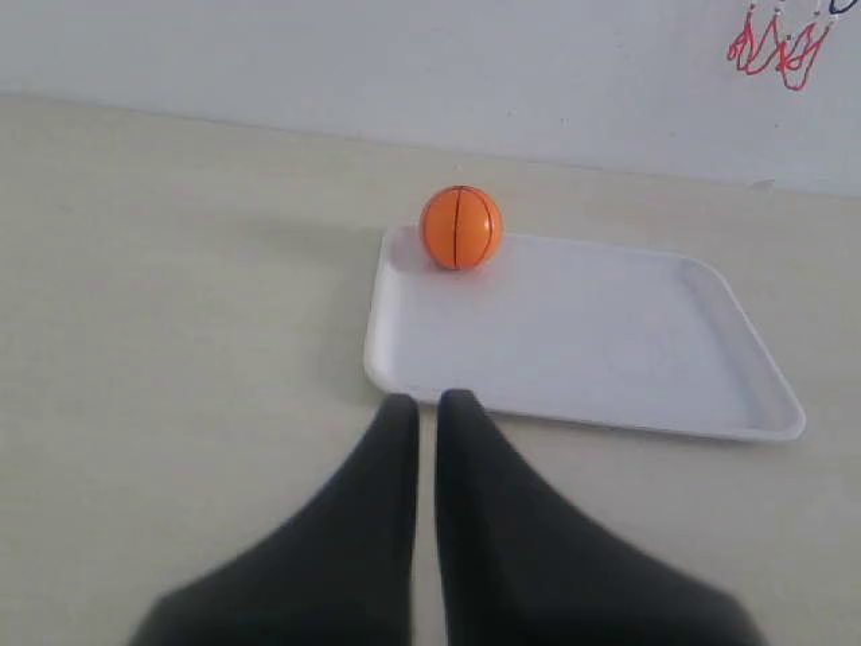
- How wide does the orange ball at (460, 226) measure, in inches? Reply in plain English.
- The physical width of the orange ball at (460, 226) comes out to 2.3 inches.
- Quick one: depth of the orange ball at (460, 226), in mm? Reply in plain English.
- Looking through the camera, the orange ball at (460, 226) is about 453 millimeters away.
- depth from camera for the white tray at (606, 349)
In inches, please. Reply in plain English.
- The estimated depth of the white tray at (606, 349) from the camera is 17.1 inches.
